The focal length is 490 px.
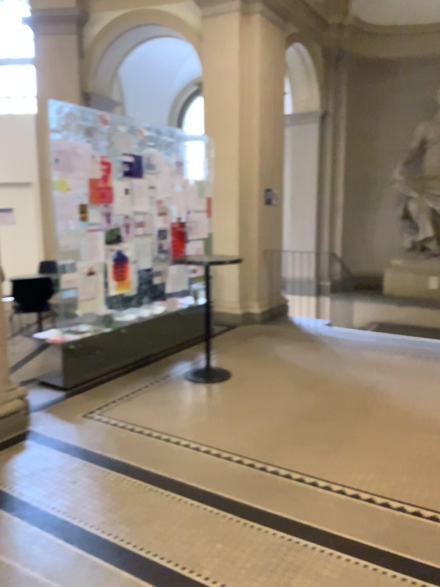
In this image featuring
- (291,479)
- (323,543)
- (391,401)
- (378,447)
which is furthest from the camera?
(391,401)

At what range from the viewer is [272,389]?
4.27 m

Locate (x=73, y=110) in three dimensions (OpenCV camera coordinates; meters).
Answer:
(-1.22, -1.50, 4.09)

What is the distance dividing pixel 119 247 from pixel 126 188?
0.57 metres

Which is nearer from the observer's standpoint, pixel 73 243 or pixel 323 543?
pixel 323 543

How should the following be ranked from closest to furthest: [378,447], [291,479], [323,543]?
[323,543] < [291,479] < [378,447]

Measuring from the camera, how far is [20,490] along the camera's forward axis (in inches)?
107

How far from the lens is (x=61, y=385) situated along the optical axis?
4223mm

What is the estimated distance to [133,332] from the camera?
4.93m

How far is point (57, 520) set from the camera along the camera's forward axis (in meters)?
2.46

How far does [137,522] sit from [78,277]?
234 cm

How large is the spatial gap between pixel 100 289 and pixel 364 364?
2.64m

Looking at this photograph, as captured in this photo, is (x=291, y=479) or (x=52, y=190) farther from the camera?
(x=52, y=190)

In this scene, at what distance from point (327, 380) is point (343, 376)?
200 mm

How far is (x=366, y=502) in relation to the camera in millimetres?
2613

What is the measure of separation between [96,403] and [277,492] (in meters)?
1.82

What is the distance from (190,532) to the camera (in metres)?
2.38

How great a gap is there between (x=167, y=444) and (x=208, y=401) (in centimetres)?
82

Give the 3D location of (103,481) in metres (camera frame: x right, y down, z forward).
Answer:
(-0.67, 1.08, 2.82)

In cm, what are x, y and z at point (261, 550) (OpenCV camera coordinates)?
(18, 118, 225)

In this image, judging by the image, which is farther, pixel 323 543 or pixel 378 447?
pixel 378 447

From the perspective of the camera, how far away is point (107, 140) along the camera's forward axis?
4418mm

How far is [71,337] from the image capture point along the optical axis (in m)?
4.30
